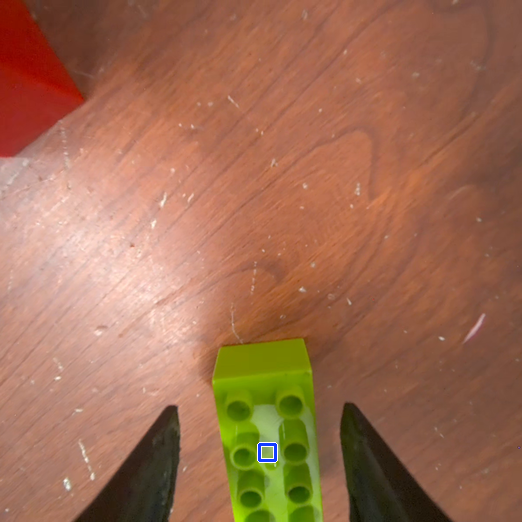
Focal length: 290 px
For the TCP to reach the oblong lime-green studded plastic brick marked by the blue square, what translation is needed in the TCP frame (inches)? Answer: right: 0.0, down: 0.1 and back: 0.3
